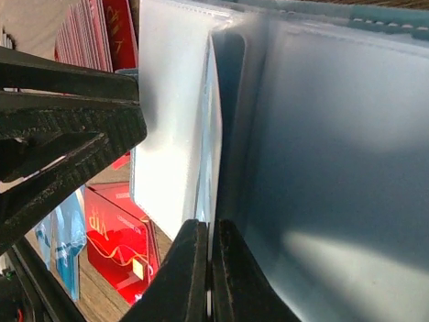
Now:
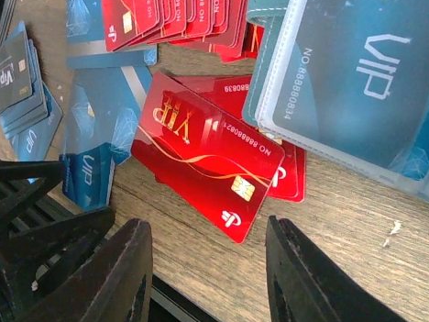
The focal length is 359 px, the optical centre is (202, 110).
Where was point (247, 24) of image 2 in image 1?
hidden
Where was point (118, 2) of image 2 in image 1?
hidden
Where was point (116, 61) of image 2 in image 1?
hidden
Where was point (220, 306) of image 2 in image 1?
out of view
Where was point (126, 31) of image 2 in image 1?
hidden
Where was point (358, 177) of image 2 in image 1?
hidden
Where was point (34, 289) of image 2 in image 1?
out of view
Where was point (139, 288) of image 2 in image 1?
on the gripper
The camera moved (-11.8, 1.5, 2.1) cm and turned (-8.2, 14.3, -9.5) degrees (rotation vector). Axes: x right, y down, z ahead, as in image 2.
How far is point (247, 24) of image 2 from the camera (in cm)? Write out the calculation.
Same point in image 1: hidden, so can't triangulate
Depth ≈ 15.9 cm
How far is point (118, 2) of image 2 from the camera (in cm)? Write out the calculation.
Same point in image 1: hidden, so can't triangulate
Depth ≈ 20.7 cm
